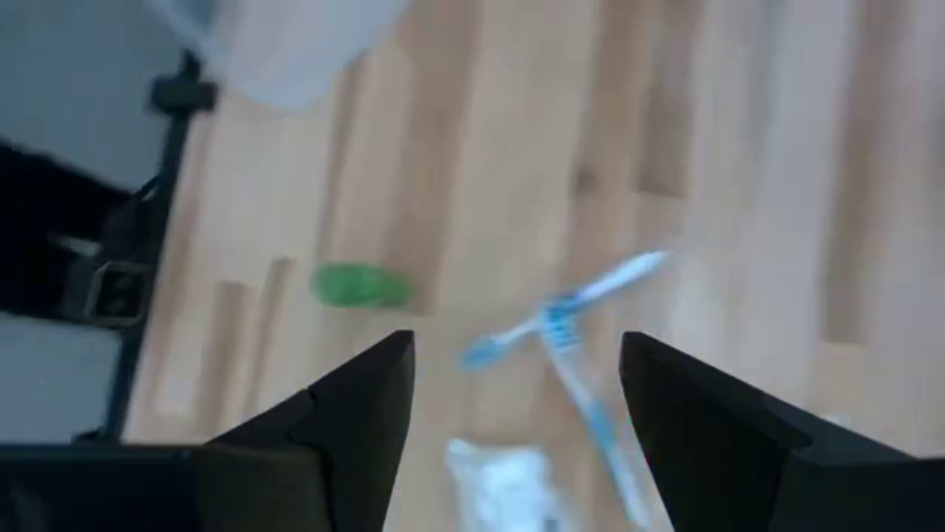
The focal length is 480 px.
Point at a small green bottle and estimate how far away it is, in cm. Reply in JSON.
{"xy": [349, 282], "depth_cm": 27.1}
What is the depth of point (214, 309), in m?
0.380
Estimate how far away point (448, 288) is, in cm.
35.8
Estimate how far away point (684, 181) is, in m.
0.344
